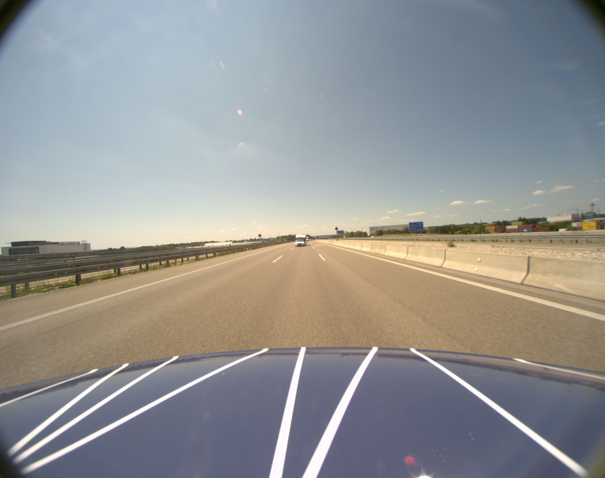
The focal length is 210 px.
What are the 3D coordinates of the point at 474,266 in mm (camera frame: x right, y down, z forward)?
(6227, 916, 7739)

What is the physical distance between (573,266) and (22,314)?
1363 centimetres

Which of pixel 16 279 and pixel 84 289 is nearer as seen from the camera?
pixel 16 279

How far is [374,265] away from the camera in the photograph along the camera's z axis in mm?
11688

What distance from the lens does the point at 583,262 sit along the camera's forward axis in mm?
5584

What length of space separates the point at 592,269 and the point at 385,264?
752 cm

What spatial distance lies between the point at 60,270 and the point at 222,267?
6.96 meters

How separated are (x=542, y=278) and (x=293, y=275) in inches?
309

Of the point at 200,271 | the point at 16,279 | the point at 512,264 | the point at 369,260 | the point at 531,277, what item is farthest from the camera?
the point at 369,260

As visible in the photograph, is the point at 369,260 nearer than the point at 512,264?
No

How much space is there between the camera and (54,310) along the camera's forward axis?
578 cm

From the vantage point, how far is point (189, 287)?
7.92 m

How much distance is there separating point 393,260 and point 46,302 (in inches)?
611

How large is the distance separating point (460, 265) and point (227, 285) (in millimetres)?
9214

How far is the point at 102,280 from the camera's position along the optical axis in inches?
400

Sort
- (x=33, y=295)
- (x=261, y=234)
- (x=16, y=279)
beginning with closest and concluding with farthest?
(x=16, y=279), (x=33, y=295), (x=261, y=234)

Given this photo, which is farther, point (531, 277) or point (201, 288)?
point (201, 288)

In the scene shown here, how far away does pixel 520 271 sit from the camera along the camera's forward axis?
6.08m

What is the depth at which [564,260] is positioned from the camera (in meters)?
6.05

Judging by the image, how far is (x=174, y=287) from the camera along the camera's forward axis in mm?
8139

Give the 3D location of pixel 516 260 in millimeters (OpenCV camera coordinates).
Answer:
(6236, 560, 6219)

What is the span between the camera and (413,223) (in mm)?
75521

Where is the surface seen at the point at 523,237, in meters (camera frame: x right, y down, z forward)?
(24.80, -0.49, 24.02)
